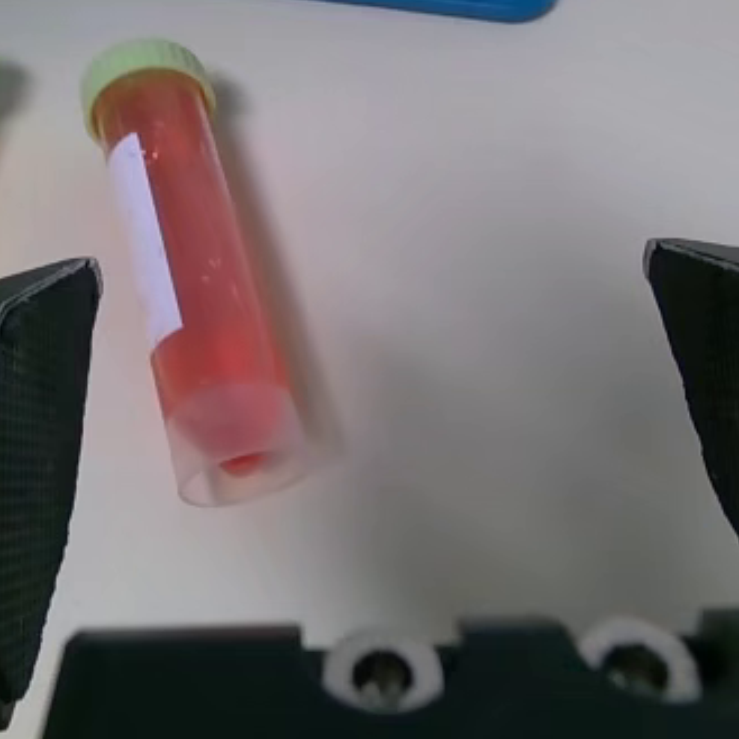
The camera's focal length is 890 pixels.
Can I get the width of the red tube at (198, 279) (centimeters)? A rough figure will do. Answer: 3 centimeters, roughly.
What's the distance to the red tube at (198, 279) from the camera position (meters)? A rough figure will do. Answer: Around 0.20 meters.
